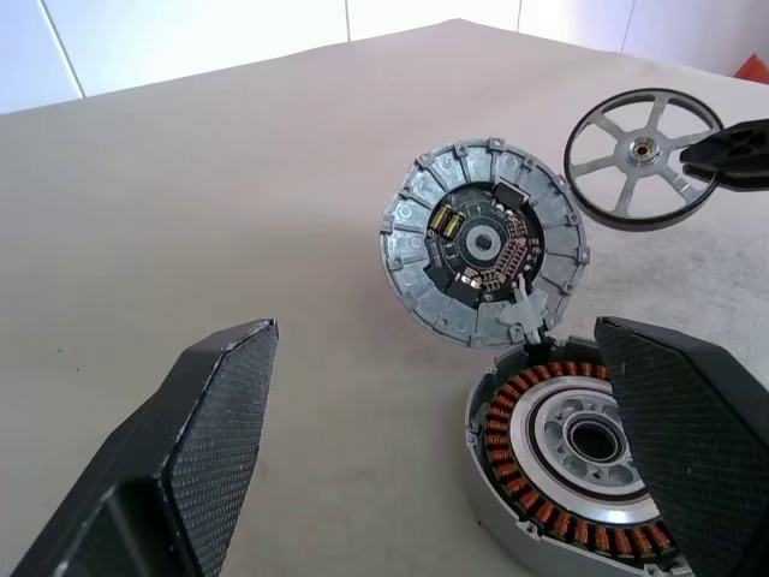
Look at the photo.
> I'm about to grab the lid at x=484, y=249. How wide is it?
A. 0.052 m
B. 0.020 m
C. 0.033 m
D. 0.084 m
D
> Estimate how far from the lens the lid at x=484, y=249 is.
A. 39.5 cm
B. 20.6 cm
B
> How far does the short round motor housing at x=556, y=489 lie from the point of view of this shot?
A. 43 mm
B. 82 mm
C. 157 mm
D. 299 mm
C
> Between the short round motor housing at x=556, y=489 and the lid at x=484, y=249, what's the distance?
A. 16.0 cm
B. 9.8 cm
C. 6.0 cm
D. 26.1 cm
B
